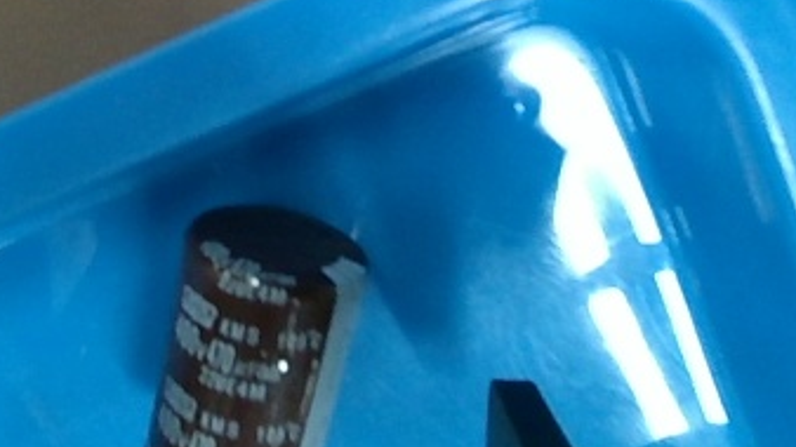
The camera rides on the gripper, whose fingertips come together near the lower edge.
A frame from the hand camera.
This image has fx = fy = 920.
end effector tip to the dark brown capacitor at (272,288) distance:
4.7 cm
